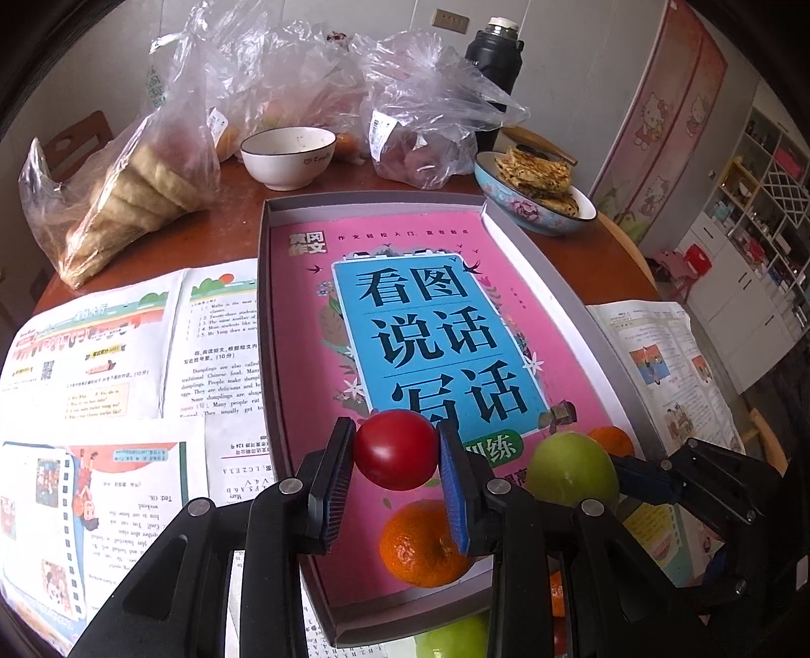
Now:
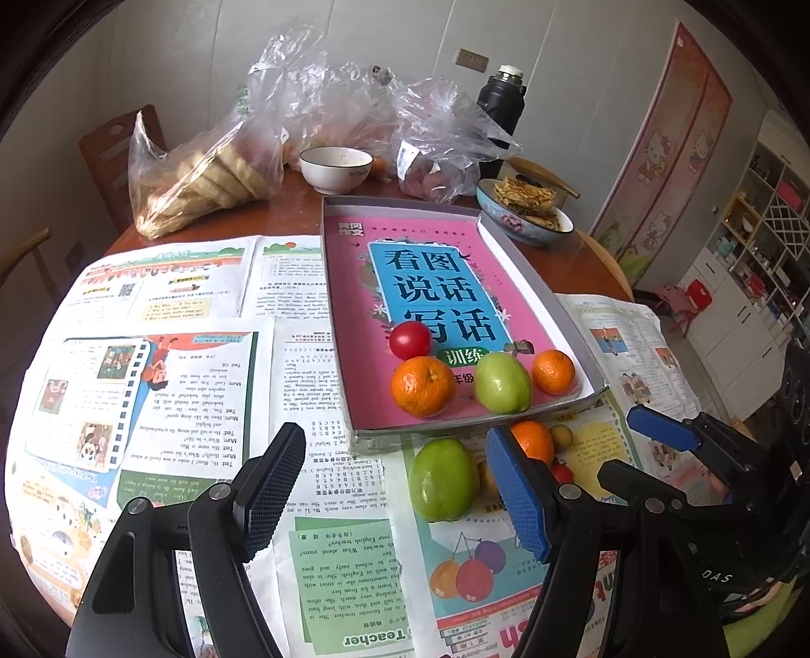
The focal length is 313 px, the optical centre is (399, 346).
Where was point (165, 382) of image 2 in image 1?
[96, 521]
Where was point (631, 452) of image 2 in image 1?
[675, 517]
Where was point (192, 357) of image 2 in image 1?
[116, 484]
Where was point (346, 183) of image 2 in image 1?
[302, 174]
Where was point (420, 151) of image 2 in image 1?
[399, 121]
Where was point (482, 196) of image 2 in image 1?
[482, 174]
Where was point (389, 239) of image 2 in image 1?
[362, 253]
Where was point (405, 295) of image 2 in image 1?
[392, 355]
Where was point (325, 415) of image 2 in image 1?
hidden
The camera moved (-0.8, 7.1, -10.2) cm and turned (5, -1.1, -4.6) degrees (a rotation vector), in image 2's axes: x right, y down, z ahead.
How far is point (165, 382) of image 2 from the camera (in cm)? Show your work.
Same point in image 1: (96, 521)
Lens distortion: too large to triangulate
Depth by eye ≈ 19.4 cm
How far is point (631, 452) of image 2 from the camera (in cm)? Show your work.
Same point in image 1: (675, 517)
Lens distortion: too large to triangulate
Depth by eye ≈ 23.9 cm
